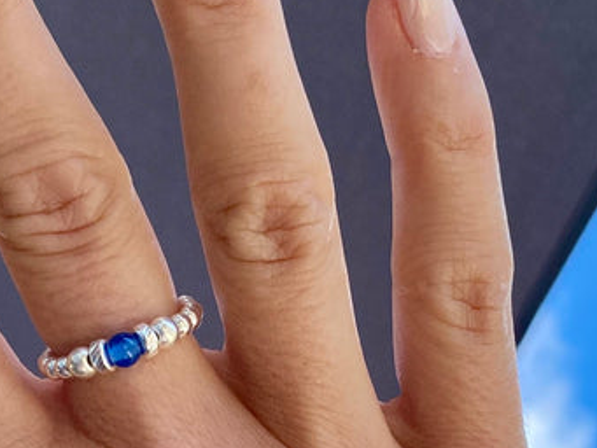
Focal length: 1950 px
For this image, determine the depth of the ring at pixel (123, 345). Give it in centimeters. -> Around 23.1 centimeters.
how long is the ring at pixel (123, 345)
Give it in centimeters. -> About 2.0 centimeters.
